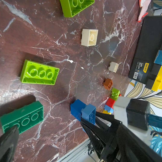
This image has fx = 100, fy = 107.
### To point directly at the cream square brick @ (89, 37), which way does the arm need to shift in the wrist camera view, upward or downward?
Up.

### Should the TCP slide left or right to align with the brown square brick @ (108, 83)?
Right.

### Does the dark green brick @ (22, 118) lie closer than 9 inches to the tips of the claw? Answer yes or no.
Yes.

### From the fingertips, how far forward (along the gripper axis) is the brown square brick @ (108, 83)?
Approx. 10.2 inches.

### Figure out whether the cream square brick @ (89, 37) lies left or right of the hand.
Right.

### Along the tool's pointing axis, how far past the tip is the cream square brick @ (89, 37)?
Approx. 6.2 inches.

